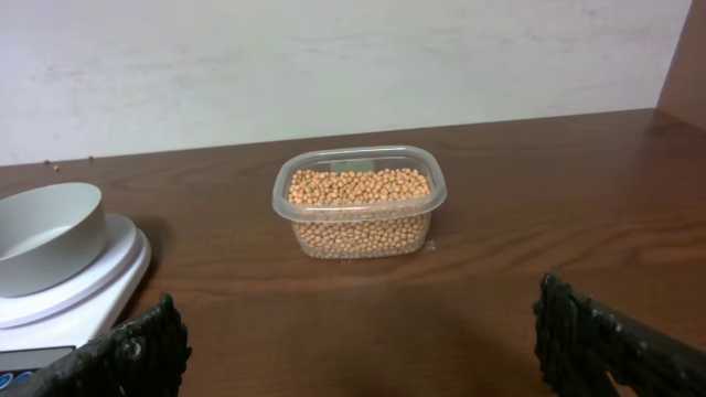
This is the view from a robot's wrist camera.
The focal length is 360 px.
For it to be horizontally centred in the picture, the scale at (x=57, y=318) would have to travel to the right.
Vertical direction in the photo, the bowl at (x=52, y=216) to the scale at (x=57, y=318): down.
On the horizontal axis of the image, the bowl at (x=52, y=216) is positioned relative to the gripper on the left.
